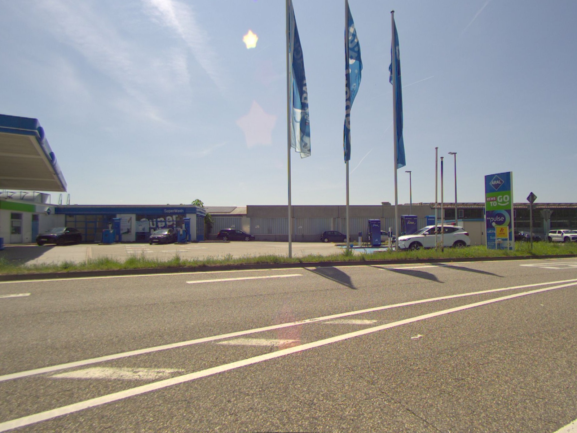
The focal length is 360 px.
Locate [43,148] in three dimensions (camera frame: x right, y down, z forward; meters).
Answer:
(-12.03, -3.22, 17.36)

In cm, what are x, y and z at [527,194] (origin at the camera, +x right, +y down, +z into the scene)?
(1145, -101, 1713)

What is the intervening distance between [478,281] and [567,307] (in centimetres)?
222

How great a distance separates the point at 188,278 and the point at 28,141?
13715 mm

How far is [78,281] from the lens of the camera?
24.2 ft

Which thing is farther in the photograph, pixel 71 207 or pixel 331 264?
pixel 71 207

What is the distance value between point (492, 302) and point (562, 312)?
3.26ft

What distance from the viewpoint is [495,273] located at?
32.1ft

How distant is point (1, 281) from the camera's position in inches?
283

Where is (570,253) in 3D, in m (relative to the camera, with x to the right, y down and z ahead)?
(13.49, 1.71, 17.08)

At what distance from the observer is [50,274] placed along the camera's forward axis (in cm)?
815

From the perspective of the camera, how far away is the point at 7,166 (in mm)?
22773

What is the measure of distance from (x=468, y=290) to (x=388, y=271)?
2502mm

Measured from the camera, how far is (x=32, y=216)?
33.8 m

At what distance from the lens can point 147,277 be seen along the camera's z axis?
315 inches

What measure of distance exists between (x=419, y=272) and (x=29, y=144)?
59.8 ft

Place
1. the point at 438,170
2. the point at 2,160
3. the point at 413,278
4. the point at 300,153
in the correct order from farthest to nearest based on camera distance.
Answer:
1. the point at 2,160
2. the point at 438,170
3. the point at 300,153
4. the point at 413,278

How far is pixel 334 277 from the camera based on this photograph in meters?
8.58

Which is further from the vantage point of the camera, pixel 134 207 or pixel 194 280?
pixel 134 207

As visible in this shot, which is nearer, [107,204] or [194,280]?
[194,280]

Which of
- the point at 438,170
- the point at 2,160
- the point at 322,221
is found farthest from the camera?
the point at 322,221

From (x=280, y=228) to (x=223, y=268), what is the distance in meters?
37.4

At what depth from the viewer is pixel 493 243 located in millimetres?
17467
